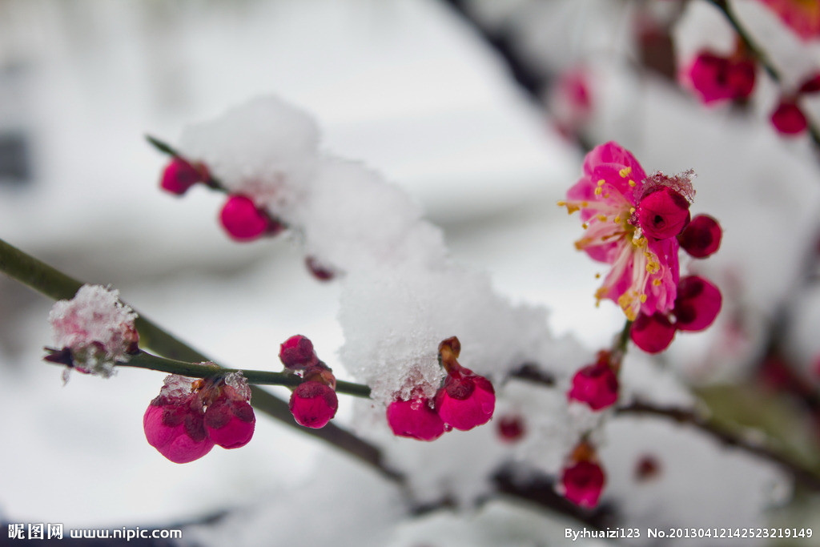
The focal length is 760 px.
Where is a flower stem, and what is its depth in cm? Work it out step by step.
Position in the image: (212, 370)
Opposite edges: (118, 363), (367, 392)
Span in the image = √((367 − 118)² + (392 − 363)²) = 251 px
Actual span ≈ 3.1 cm
Depth = focal length × actual span / span in the image = 760 × 3.1 / 251 = 9.4 cm
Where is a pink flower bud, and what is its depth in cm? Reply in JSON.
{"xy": [177, 429], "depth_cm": 9.8}
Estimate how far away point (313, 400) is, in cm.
9.7
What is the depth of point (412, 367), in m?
0.10
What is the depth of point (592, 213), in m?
0.12
